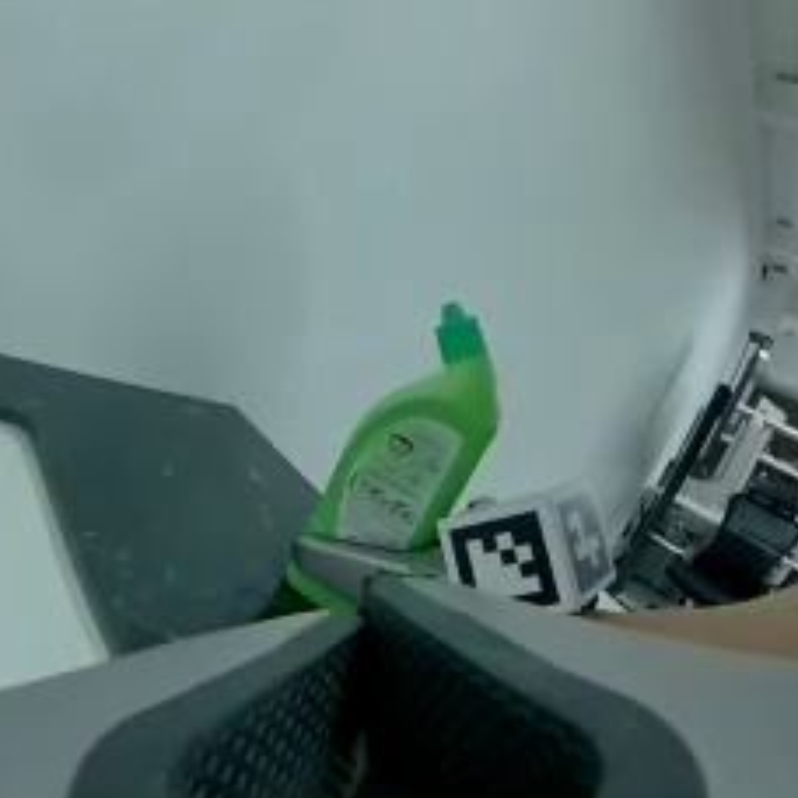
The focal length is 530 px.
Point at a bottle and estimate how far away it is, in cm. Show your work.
Position in the image: (414, 449)
Endpoints: (370, 410), (473, 471)
Size in pixels = √((473 − 370)² + (471 − 410)²) = 120 px
Real size ≈ 7.7 cm
Distance = focal length × real size / size in pixels = 530 × 7.7 / 120 = 34.0 cm
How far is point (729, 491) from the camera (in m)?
2.962
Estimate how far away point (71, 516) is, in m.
0.308
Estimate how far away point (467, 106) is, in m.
0.783
